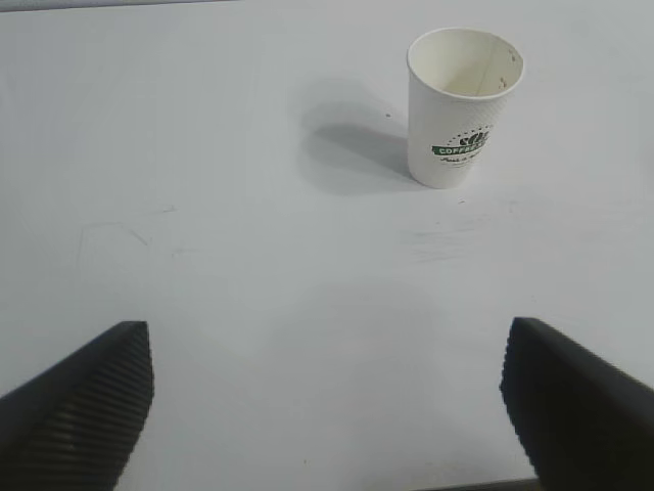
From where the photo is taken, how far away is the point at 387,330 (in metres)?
0.383

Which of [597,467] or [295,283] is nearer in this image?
[597,467]

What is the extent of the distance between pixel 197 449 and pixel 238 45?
0.426 metres

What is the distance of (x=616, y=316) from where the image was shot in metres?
0.391

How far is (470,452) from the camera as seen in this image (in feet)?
1.097

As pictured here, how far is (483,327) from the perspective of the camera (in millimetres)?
386

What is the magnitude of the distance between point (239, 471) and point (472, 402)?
156 mm

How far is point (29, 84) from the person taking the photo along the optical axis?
0.543 meters

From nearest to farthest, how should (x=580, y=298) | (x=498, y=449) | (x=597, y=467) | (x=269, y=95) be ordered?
(x=597, y=467) < (x=498, y=449) < (x=580, y=298) < (x=269, y=95)

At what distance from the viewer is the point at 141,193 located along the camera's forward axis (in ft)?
1.507

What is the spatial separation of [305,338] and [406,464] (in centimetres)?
10.7

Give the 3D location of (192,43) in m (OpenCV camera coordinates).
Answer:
(-0.156, -0.208, 0.587)

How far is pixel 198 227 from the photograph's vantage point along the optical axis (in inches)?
17.26

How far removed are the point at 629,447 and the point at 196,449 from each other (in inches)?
11.97

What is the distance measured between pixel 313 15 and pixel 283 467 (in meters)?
0.494

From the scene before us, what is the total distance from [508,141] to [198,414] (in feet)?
1.188

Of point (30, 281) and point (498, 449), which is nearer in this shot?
point (498, 449)

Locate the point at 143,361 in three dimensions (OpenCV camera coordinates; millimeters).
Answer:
(-42, 29, 118)

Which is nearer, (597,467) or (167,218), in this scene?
(597,467)

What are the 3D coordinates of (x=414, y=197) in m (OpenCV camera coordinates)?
(0.071, -0.029, 0.461)

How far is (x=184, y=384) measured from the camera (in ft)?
1.174

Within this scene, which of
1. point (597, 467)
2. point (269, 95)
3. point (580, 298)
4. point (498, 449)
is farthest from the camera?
point (269, 95)

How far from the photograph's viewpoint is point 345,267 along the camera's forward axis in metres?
0.416
